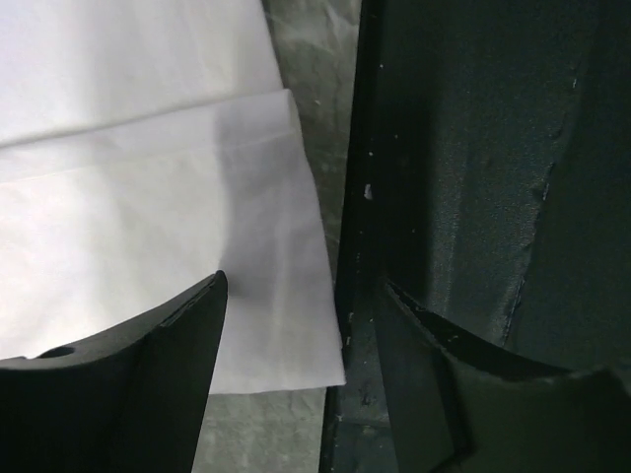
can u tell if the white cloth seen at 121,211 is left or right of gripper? left
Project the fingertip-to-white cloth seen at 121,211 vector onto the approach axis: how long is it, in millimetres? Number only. 21
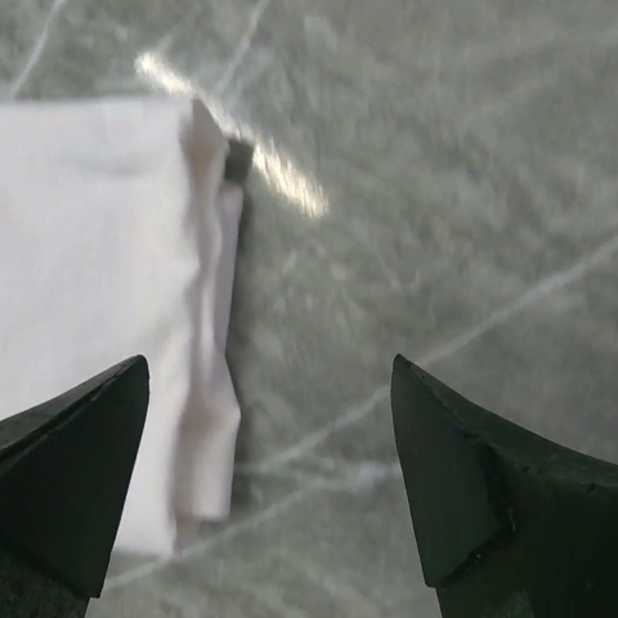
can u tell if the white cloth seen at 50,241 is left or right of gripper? left
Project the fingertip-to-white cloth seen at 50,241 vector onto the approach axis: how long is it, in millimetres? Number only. 93
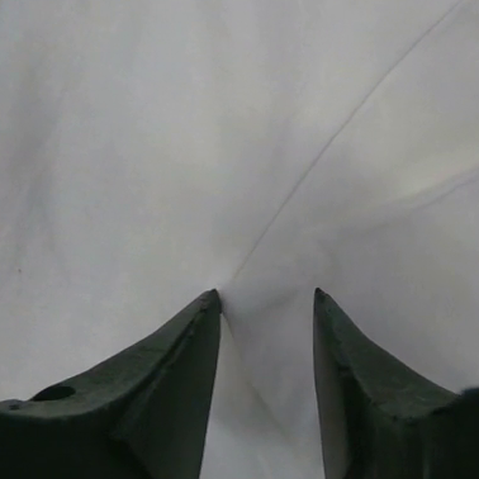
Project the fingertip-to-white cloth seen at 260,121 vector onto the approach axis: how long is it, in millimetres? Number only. 51
